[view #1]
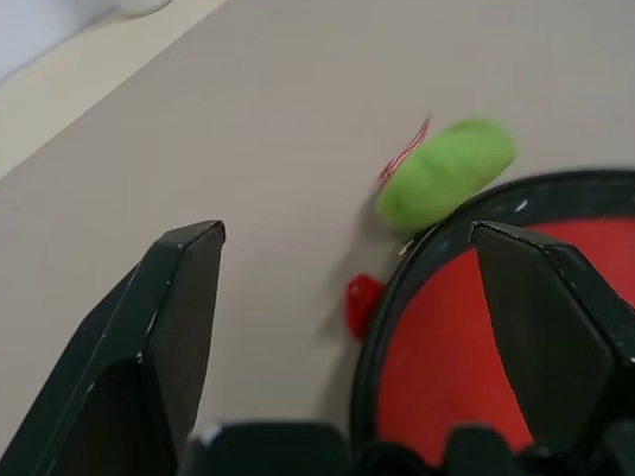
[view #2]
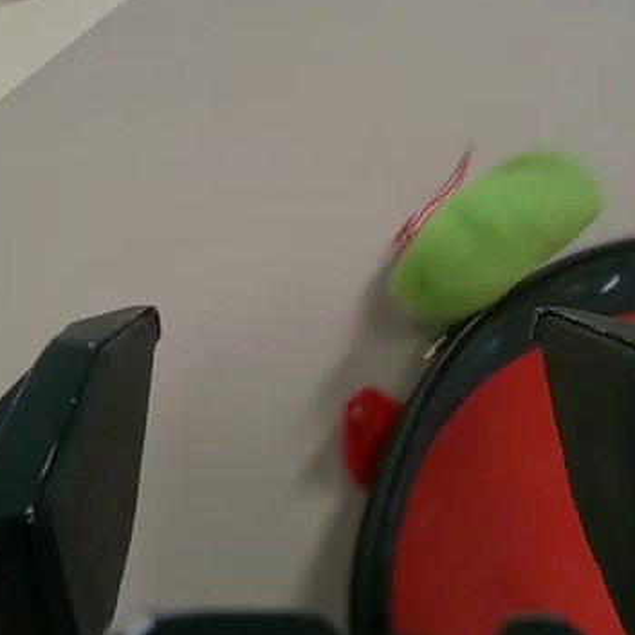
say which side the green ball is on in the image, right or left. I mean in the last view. right
